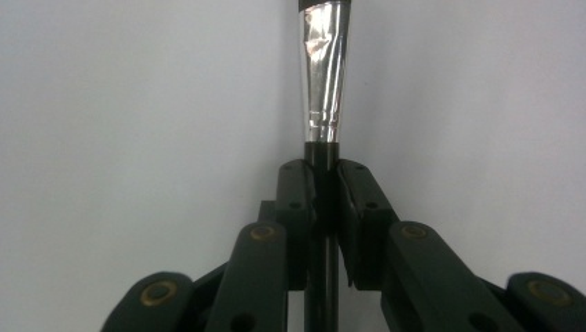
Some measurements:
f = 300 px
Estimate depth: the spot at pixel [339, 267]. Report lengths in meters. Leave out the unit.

0.093

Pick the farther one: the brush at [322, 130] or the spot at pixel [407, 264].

brush at [322, 130]

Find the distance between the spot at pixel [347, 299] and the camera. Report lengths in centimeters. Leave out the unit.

11.1

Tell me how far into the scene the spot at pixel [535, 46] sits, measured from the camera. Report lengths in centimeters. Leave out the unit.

12.2

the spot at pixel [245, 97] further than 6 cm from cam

Yes.

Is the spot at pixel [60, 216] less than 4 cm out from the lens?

No.

